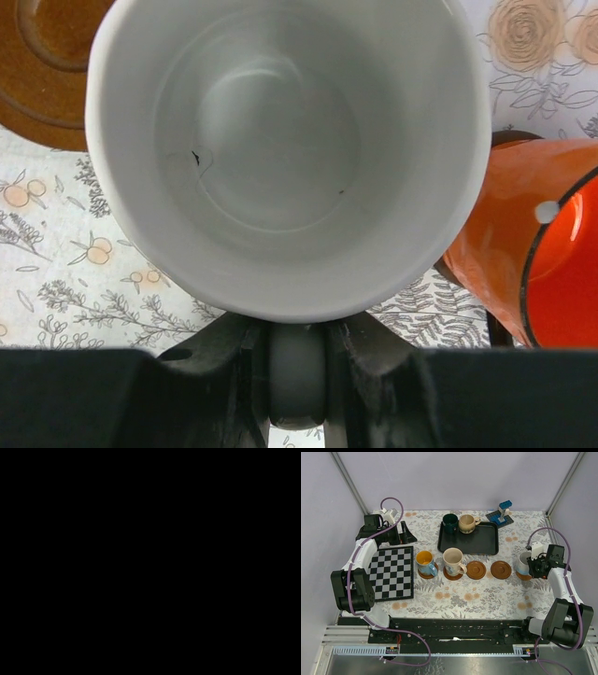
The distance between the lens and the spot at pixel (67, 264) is 8.3 inches.
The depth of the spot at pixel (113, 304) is 8.6 inches.
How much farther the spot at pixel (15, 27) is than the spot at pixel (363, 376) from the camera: 4.4 inches.
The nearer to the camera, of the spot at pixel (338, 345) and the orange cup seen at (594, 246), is the spot at pixel (338, 345).
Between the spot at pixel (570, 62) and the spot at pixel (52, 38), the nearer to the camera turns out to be the spot at pixel (52, 38).
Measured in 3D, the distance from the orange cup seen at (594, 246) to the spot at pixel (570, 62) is 3.8 inches.
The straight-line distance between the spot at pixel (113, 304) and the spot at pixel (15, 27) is 5.4 inches.
